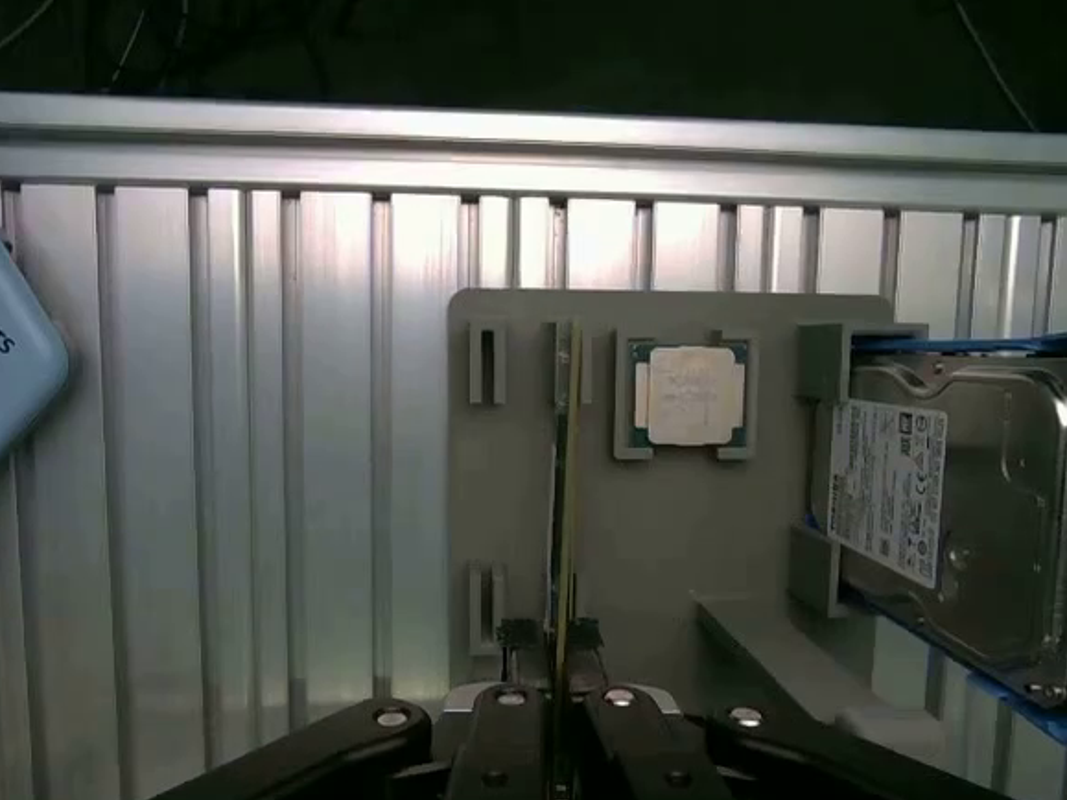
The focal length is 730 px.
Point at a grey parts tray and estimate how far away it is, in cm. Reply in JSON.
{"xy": [677, 522], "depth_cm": 33.5}
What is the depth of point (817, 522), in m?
0.33
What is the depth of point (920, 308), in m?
0.34
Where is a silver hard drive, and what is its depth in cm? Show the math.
Pixel: (979, 437)
Endpoints: (952, 652), (954, 355)
Size in the image = sqrt((954 - 952)**2 + (652 - 355)**2) = 297 px
Real size ~ 9.8 cm
Distance = focal length * real size / size in the image = 730 * 9.8 / 297 = 24.1 cm
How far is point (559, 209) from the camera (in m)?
0.33
